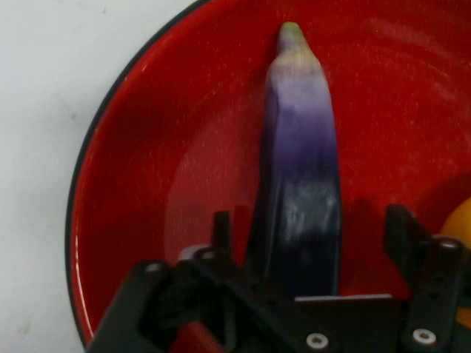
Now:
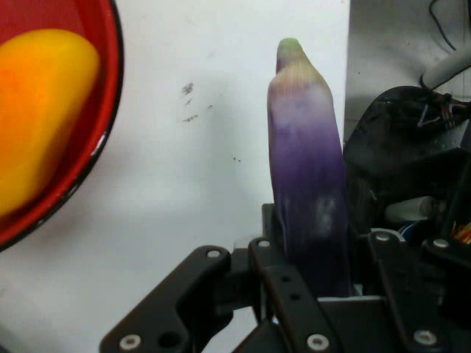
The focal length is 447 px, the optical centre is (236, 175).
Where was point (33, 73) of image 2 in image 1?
out of view
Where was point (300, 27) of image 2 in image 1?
out of view
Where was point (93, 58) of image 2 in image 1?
out of view
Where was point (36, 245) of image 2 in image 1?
out of view
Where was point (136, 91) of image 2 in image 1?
out of view
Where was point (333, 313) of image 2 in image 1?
on the gripper
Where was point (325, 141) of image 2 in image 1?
moved
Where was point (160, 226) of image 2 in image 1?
out of view
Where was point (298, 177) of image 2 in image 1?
moved
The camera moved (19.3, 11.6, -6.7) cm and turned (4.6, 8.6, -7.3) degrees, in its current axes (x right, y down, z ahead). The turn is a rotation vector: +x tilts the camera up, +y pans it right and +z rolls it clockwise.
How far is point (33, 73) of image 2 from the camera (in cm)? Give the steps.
Same point in image 1: out of view, so can't triangulate
Depth by eye ≈ 24.0 cm
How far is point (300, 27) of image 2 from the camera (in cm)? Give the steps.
Same point in image 1: out of view, so can't triangulate
Depth by eye ≈ 30.1 cm
